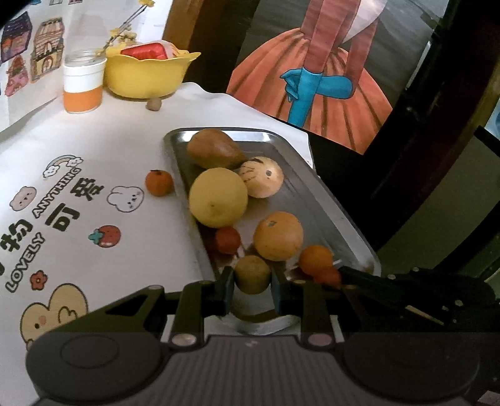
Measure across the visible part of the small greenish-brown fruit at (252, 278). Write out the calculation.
True size ≈ 2.6 cm
Edges: (252, 254), (252, 294)
Size in pixels = 294 − 254 = 40 px
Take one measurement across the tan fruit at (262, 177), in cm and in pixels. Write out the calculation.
True size ≈ 4.9 cm
Edges: (252, 157), (272, 195)
Size in pixels = √((272 − 252)² + (195 − 157)²) = 43 px
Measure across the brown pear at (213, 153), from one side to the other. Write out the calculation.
True size ≈ 5.1 cm
Edges: (200, 167), (230, 137)
Size in pixels = √((230 − 200)² + (167 − 137)²) = 42 px
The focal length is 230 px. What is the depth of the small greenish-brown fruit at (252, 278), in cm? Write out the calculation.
Distance = focal length × true size ÷ size in pixels = 230 × 2.6 ÷ 40 = 14.9 cm
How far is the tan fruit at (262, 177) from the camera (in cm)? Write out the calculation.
Distance = focal length × true size ÷ size in pixels = 230 × 4.9 ÷ 43 = 26.2 cm
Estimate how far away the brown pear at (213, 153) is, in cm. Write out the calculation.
Distance = focal length × true size ÷ size in pixels = 230 × 5.1 ÷ 42 = 27.9 cm
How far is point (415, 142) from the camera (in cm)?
69.7
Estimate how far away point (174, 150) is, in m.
0.296
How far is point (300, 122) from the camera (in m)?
0.783
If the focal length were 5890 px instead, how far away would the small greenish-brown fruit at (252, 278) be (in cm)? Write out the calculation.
Distance = focal length × true size ÷ size in pixels = 5890 × 2.6 ÷ 40 = 382.9 cm
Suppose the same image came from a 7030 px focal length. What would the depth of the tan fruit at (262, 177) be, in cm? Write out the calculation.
Distance = focal length × true size ÷ size in pixels = 7030 × 4.9 ÷ 43 = 801.1 cm
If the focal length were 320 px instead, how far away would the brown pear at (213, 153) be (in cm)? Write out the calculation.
Distance = focal length × true size ÷ size in pixels = 320 × 5.1 ÷ 42 = 38.9 cm
